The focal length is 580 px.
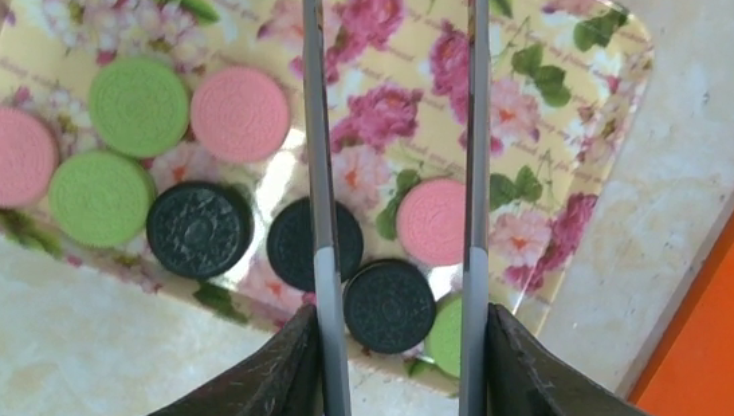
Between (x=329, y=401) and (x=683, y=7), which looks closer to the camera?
(x=329, y=401)

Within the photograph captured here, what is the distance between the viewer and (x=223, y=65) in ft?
0.922

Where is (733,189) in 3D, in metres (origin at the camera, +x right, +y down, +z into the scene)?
(0.206, -0.011, 0.307)

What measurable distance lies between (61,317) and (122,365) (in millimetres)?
37

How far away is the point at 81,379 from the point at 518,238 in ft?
0.751

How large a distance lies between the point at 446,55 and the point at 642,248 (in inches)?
5.90

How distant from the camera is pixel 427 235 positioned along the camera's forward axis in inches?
11.29

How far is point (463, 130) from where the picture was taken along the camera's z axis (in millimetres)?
290

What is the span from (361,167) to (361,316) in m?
0.073

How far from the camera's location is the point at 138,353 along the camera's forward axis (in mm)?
294

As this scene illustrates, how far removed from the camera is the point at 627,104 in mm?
284

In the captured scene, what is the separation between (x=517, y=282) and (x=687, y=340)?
0.109 metres

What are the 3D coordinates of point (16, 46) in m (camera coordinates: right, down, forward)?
(-0.156, -0.072, 0.278)

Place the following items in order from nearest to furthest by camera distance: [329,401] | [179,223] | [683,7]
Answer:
[329,401] → [179,223] → [683,7]

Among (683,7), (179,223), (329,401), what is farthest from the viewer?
(683,7)

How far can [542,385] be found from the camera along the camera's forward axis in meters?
0.088

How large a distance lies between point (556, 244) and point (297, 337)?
21.2cm

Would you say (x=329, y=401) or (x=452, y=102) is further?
(x=452, y=102)

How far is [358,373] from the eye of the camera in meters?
0.301

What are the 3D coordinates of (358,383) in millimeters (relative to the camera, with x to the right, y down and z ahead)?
(-4, 92, 302)

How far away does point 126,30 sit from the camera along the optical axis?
0.278 metres

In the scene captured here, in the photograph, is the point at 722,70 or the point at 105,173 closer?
the point at 105,173

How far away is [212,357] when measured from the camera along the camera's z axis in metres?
0.296
